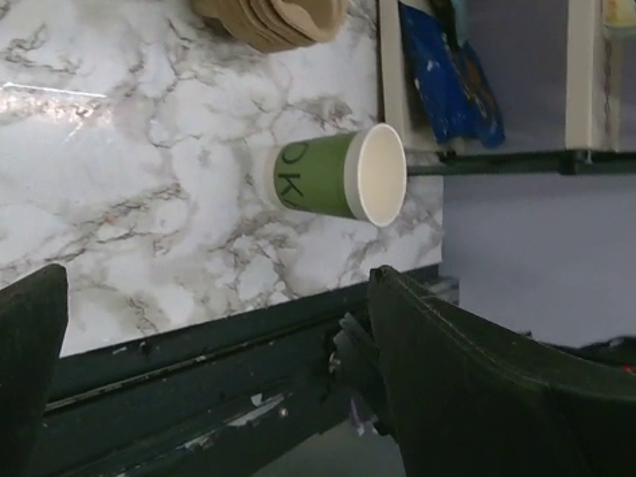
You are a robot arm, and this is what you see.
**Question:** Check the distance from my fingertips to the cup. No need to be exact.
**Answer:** 0.30 m

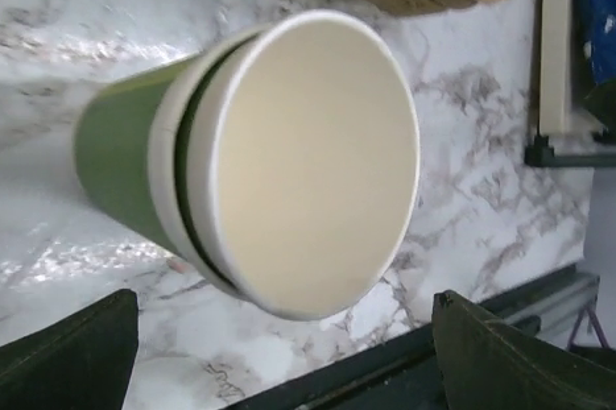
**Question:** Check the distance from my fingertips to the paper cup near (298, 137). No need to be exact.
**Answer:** 0.06 m

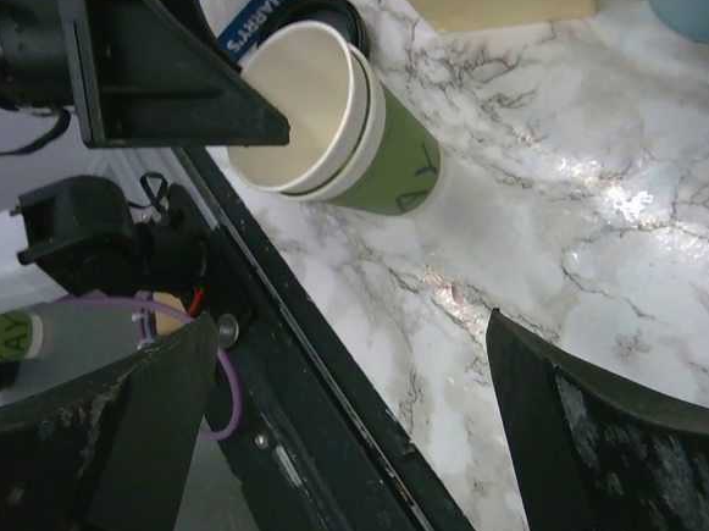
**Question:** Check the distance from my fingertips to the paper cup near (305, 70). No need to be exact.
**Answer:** 0.16 m

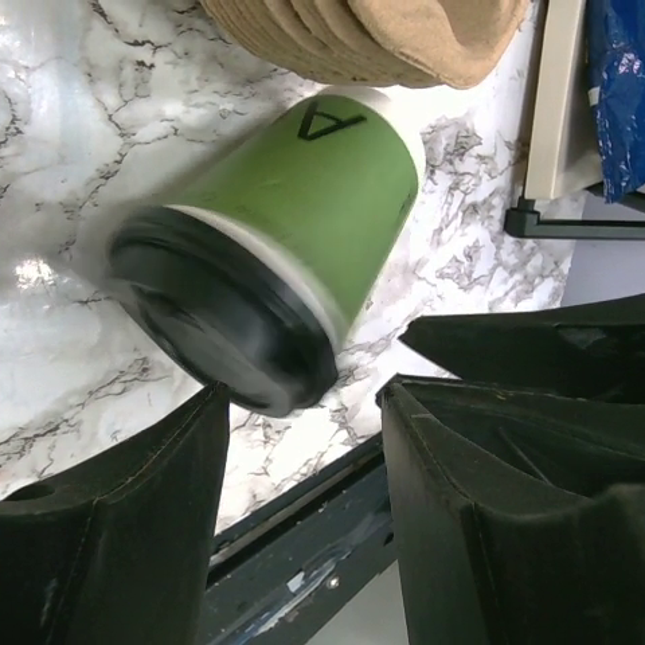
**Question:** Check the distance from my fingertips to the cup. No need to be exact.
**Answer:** 0.04 m

